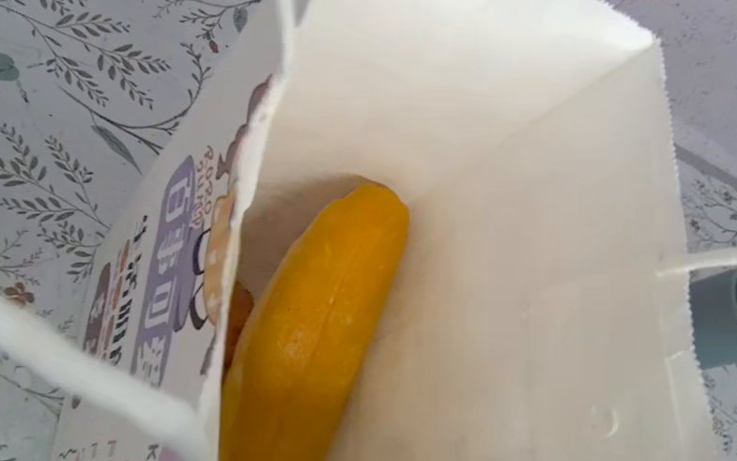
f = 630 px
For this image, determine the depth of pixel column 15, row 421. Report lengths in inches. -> 11.9
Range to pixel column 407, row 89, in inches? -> 8.5
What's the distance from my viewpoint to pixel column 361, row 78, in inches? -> 8.3
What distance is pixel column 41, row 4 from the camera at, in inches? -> 15.6
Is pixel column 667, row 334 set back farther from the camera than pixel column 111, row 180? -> no
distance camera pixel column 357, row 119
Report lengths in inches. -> 9.0
